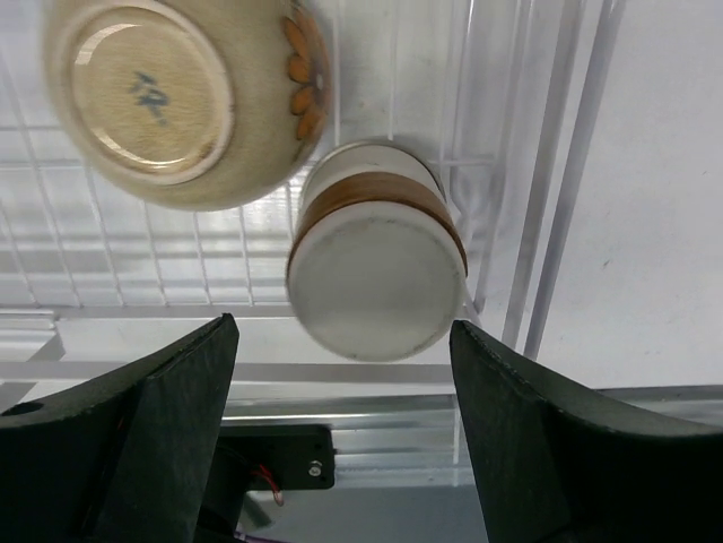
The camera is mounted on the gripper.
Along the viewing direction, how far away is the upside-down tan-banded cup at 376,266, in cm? About 15.4 centimeters.
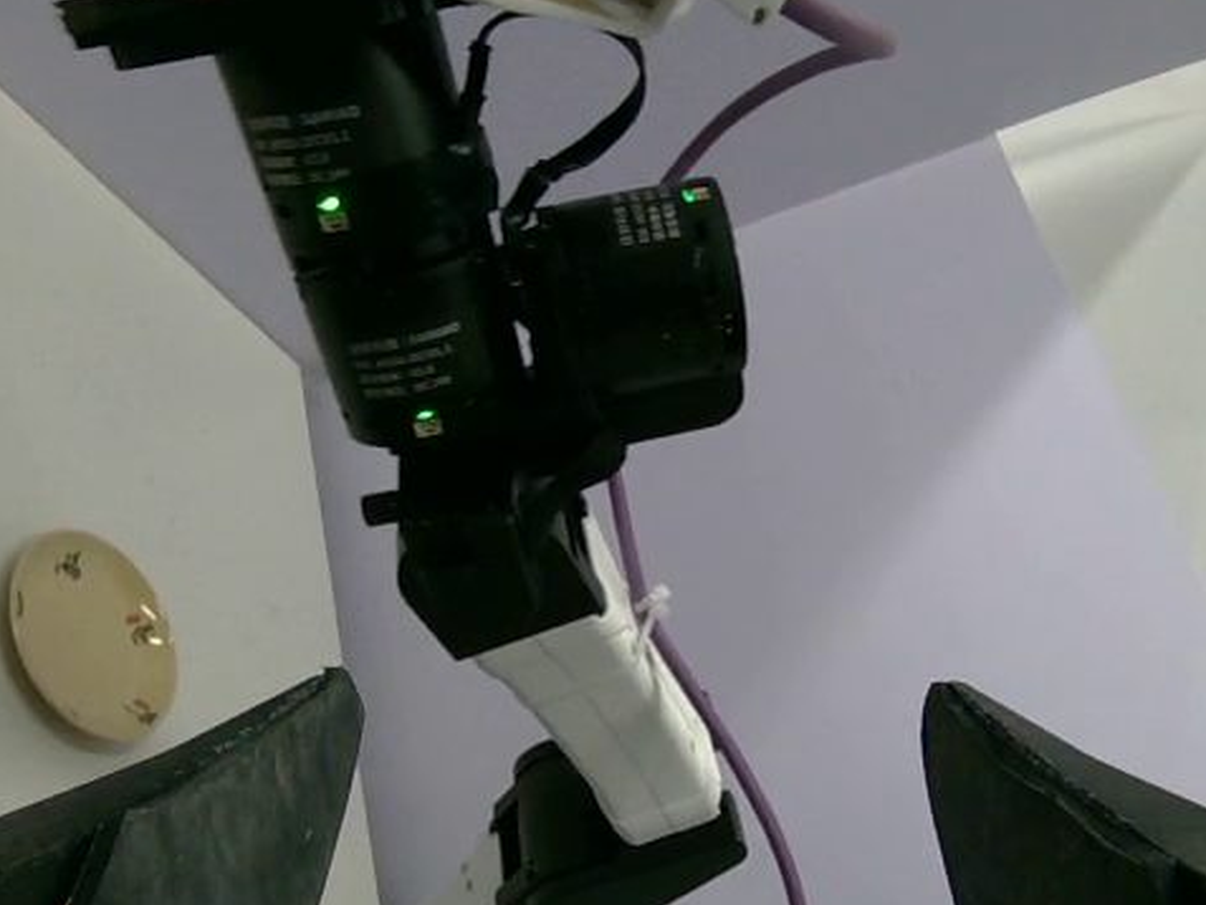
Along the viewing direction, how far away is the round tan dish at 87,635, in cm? About 68.2 centimeters.
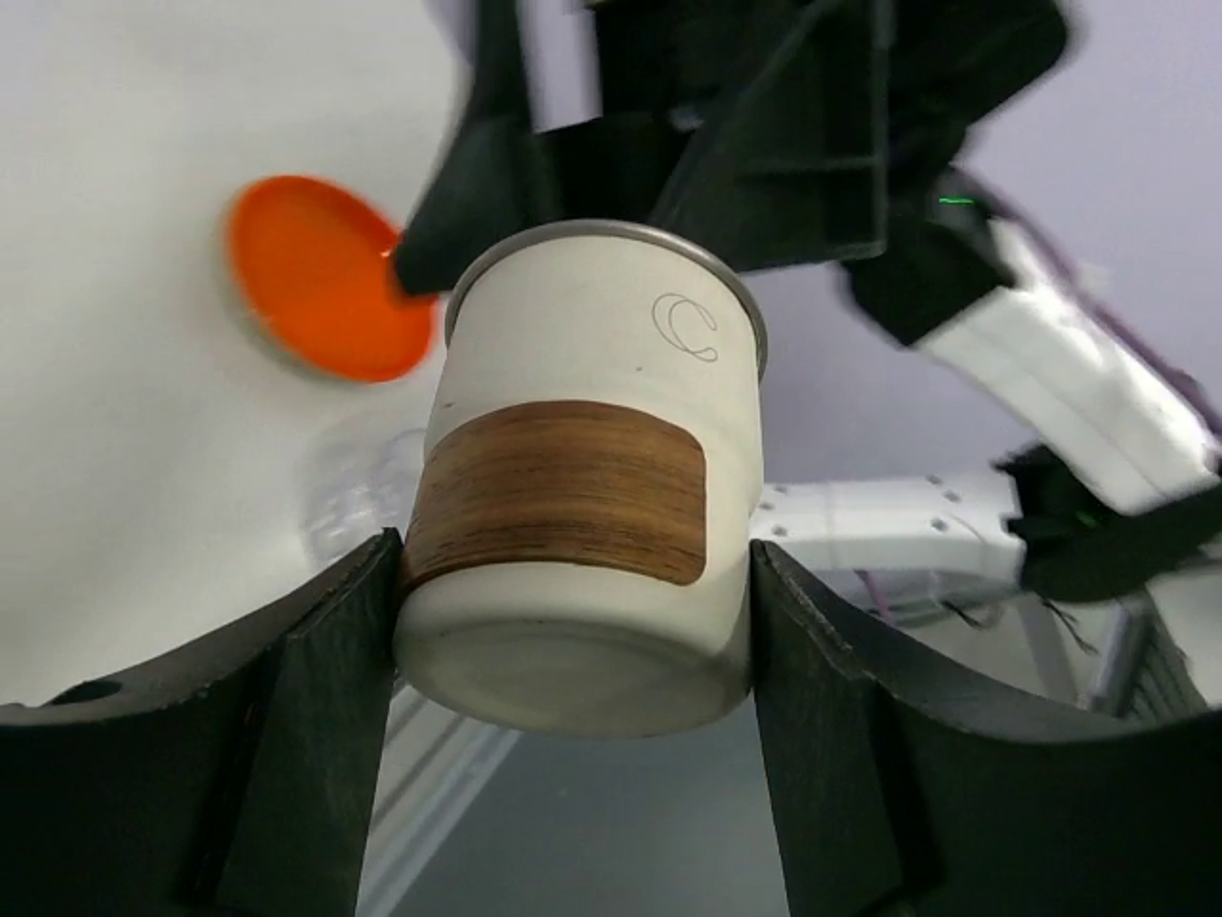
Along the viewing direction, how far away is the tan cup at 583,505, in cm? About 11.5 centimeters.
